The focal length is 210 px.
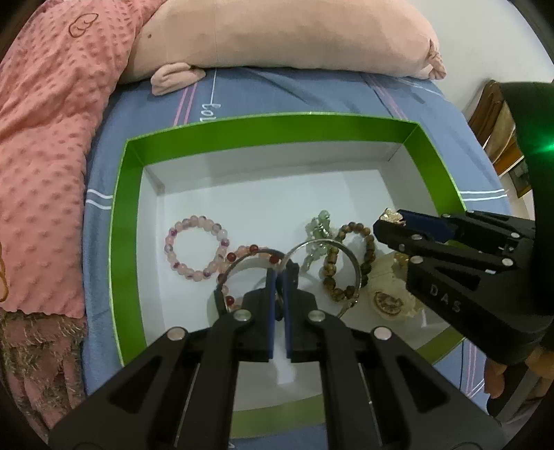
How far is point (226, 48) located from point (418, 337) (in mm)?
441

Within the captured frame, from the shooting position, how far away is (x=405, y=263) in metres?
0.15

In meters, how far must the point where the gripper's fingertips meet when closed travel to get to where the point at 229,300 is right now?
0.06

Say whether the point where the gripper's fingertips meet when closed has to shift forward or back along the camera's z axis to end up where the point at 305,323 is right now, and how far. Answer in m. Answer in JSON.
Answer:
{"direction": "back", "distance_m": 0.054}

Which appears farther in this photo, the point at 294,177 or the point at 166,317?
the point at 294,177

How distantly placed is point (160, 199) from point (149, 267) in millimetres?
71

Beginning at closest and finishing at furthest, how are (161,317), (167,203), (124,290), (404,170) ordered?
(124,290) → (161,317) → (167,203) → (404,170)

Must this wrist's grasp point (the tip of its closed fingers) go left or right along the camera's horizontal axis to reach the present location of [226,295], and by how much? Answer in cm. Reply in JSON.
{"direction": "left", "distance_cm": 4.1}

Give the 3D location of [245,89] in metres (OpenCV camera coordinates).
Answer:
(-0.046, -0.191, 0.266)

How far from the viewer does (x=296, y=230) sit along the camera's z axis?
19.2 centimetres

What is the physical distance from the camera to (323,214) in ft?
0.60

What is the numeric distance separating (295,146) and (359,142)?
0.07 meters

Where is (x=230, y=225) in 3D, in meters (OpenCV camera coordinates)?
(-0.041, 0.005, 0.187)

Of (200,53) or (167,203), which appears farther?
(200,53)

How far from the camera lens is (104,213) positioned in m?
0.18

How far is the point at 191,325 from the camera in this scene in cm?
15.1

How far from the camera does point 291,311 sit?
0.09 metres

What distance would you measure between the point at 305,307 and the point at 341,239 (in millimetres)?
113

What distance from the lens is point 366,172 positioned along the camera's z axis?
0.23 metres

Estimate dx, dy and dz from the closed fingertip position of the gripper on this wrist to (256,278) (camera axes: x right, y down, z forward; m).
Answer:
(-0.017, 0.014, 0.042)

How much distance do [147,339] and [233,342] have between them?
0.321 ft

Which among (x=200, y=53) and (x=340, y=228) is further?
(x=200, y=53)

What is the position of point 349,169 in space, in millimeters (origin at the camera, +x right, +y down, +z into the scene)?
(80, -57, 222)

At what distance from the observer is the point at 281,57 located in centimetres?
25.9

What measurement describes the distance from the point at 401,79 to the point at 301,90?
0.31 meters

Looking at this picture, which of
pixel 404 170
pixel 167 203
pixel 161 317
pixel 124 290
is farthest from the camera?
pixel 404 170

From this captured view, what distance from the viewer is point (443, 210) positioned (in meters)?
0.16
